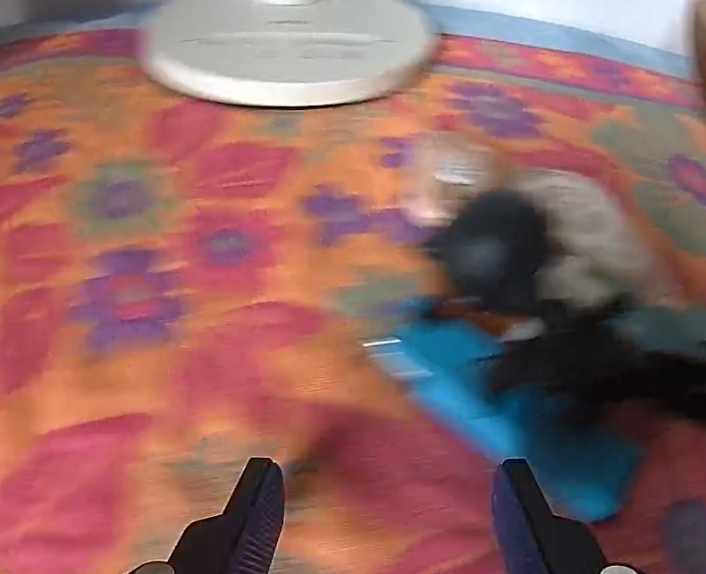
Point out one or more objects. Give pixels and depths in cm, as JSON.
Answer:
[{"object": "blue box", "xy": [515, 431], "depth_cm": 13.2}]

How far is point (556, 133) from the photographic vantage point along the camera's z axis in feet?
0.839

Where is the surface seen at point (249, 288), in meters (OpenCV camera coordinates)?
(-0.032, 0.000, 0.170)

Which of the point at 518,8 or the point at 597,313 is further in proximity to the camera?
the point at 518,8

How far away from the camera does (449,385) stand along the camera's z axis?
0.140 m

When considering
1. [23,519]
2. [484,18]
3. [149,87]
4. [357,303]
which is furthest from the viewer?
[484,18]

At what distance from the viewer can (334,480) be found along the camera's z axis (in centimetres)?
13.2

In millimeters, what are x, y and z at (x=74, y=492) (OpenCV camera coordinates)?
(-72, 50, 120)

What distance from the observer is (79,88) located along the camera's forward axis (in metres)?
0.240

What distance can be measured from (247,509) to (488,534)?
0.215 feet

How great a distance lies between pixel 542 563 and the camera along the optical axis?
0.248 feet

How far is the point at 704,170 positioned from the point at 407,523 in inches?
10.24

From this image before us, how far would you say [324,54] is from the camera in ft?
0.826

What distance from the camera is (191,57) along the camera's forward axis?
0.242 metres

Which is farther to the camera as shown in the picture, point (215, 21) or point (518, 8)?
point (518, 8)

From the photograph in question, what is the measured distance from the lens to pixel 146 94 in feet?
0.788

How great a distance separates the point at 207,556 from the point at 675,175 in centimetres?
27.7

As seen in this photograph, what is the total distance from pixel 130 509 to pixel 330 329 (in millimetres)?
77
